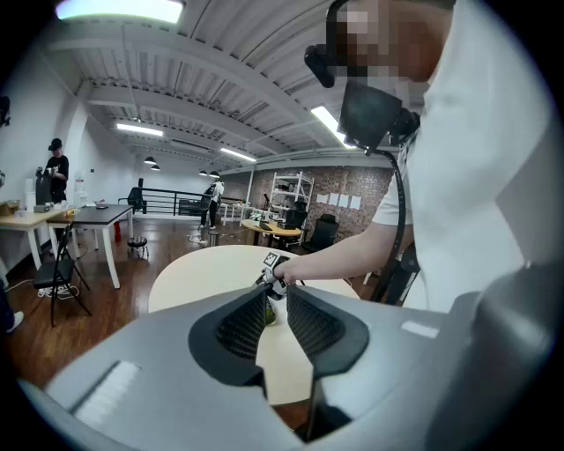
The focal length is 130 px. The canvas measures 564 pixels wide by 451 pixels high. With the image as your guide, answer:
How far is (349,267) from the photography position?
0.885ft
